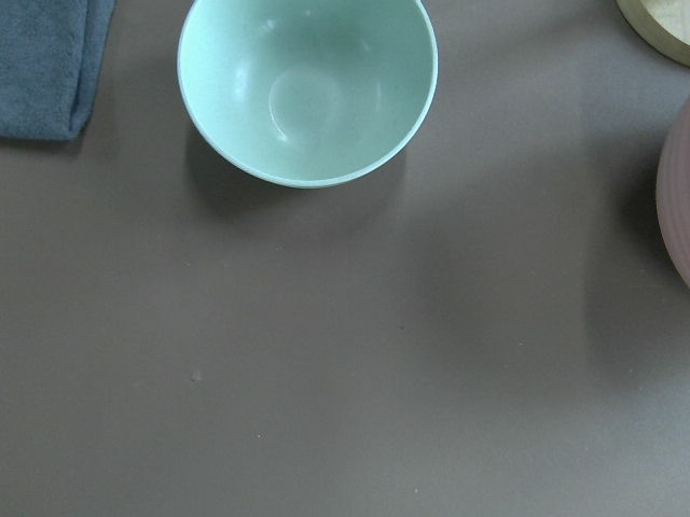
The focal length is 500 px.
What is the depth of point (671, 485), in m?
0.292
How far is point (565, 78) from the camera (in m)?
0.319
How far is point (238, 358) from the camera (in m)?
0.295
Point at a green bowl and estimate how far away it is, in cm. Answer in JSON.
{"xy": [307, 92], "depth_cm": 30.6}
